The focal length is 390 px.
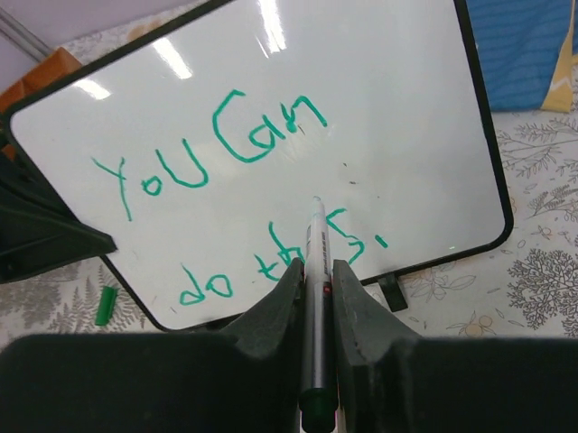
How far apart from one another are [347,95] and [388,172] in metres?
0.056

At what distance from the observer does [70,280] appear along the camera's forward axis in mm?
476

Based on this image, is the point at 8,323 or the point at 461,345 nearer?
the point at 461,345

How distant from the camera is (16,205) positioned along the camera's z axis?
0.942 feet

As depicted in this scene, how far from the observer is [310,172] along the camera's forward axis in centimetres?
25.8

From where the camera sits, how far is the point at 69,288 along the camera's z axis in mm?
473

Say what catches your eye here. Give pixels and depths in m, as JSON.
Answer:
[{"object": "marker", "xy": [317, 237], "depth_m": 0.167}]

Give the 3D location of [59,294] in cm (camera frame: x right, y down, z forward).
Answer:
(-26.6, 9.1, 47.4)

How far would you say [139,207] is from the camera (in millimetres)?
296

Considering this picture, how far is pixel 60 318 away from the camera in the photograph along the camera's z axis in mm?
455

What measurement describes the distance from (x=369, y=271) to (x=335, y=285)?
0.557 feet

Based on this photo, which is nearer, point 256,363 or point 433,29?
point 256,363

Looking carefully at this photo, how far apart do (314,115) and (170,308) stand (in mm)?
203

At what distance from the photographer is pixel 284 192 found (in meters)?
0.268

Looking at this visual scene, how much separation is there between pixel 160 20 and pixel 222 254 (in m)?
0.570

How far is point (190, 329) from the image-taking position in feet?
1.124

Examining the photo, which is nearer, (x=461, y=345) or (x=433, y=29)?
(x=461, y=345)

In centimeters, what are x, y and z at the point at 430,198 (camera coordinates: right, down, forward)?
(9.3, -1.2, 25.0)
